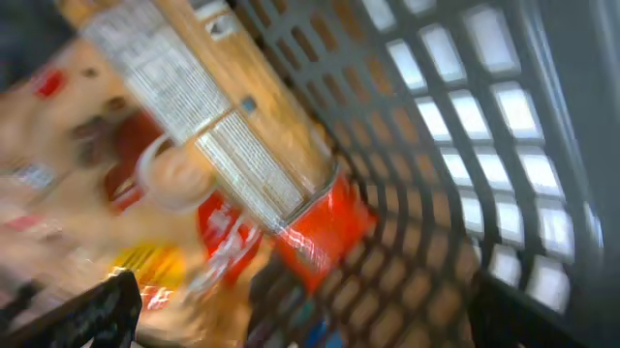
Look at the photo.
> How far does the lattice wall at (465, 145) lie from the point of view of this shot? Answer in a sentence.
The distance from the camera to the lattice wall at (465, 145) is 171 millimetres.
> Camera distance of the point at (556, 271)? Answer in a sentence.
The range from the camera to the point at (556, 271) is 170 millimetres.
> I want to know how far the point at (599, 69) is from the camera. Answer in a sentence.
The range from the camera to the point at (599, 69) is 114 millimetres.
> So how far is the lattice wall at (465, 145) from the point at (376, 333)? Answer in a sentence.
As the crow flies, the lattice wall at (465, 145) to the point at (376, 333) is 134 millimetres.
